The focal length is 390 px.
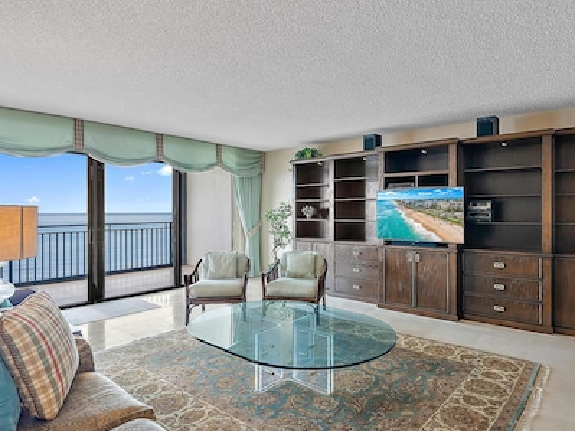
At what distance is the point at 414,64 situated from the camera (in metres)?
2.76

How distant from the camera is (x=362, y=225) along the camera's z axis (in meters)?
5.71

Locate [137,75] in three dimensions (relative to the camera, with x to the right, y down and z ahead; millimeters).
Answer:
(-1162, -1096, 3148)

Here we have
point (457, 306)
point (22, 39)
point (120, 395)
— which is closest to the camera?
point (120, 395)

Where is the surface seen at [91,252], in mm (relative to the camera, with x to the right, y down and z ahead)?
(-2478, 483, 5150)

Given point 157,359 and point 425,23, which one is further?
point 157,359

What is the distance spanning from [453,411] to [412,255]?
95.1 inches

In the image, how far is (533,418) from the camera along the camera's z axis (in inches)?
85.5

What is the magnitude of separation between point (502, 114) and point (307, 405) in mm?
3634

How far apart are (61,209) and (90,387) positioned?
434 centimetres

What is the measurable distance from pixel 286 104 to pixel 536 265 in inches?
118

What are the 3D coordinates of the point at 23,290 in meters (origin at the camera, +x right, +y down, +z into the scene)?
(-2.17, 0.63, 3.39)

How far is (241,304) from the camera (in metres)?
3.58

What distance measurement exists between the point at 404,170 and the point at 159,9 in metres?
3.65

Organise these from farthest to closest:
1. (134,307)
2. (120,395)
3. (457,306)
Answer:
1. (134,307)
2. (457,306)
3. (120,395)

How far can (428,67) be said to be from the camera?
9.21 ft

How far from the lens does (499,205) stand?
4.32 metres

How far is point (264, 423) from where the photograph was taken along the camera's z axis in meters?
2.22

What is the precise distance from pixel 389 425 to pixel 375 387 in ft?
1.51

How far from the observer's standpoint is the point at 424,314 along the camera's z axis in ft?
14.3

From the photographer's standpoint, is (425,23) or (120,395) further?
(425,23)

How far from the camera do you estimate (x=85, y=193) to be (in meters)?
5.13

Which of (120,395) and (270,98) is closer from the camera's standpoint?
(120,395)
